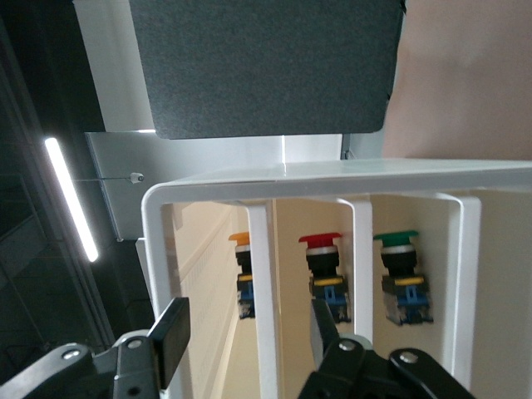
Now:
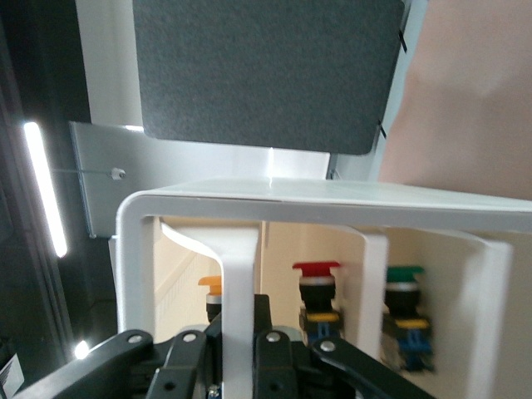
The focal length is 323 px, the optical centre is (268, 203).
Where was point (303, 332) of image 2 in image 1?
[312, 297]
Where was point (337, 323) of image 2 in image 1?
[341, 286]
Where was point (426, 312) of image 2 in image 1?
[422, 271]
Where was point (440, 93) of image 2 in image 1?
[431, 64]
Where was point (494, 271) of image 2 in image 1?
[468, 224]
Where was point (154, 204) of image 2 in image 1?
[170, 194]
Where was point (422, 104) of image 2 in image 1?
[416, 76]
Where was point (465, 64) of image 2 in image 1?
[451, 33]
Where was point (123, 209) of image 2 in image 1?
[145, 201]
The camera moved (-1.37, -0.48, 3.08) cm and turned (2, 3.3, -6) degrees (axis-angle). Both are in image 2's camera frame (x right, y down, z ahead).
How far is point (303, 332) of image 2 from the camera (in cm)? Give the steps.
In image 1: (312, 297)
Lens distortion: small
Without the rotation = (312, 297) rotated by (-2, -3.3, 6) degrees = (283, 312)
Shift in x = 283 - 303 = -20 px
Pixels from centre = 283 - 268 = 15 px
Depth = (focal length * move right - pixels from centre * move ahead) / shift = (323 * (-1.37) - 15 * 3.08) / (-20) = (-442.51 - 46.2) / (-20) = -488.71 / (-20) = 24.4 cm
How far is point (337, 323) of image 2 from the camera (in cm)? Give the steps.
In image 1: (341, 286)
Lens distortion: small
Without the rotation = (341, 286) rotated by (-2, -3.3, 6) degrees = (313, 303)
Shift in x = 313 - 337 = -24 px
Pixels from centre = 313 - 268 = 45 px
Depth = (focal length * move right - pixels from centre * move ahead) / shift = (323 * (-1.37) - 45 * 3.08) / (-24) = (-442.51 - 138.6) / (-24) = -581.11 / (-24) = 24.2 cm
